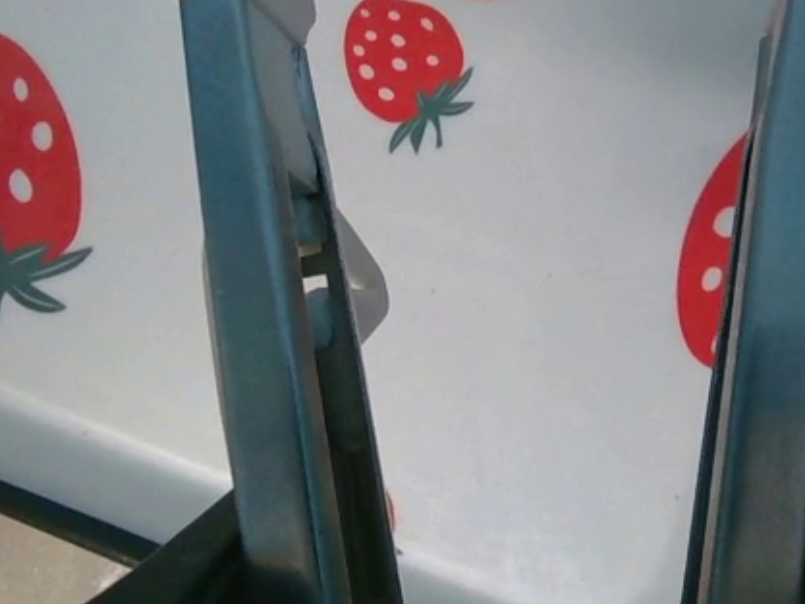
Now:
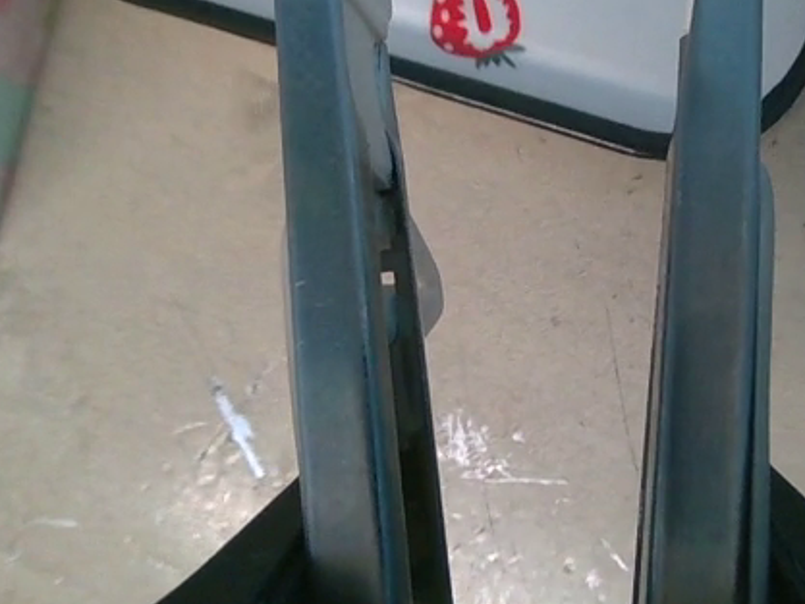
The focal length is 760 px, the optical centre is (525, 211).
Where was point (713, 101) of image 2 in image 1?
moved
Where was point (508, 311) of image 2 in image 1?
out of view
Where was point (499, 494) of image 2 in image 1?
out of view
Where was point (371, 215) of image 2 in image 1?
on the gripper
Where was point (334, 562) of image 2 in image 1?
on the gripper
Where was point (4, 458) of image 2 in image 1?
out of view
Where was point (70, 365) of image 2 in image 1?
out of view
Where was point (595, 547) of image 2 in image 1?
out of view
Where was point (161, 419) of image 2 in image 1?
out of view
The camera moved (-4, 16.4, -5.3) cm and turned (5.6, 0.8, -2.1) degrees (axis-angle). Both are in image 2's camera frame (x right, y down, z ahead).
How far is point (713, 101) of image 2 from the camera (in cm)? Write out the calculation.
Match in image 1: it moved, so can't triangulate
Estimated depth ≈ 6.9 cm
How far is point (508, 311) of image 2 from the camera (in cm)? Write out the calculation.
Match in image 1: out of view, so can't triangulate
Estimated depth ≈ 24.4 cm
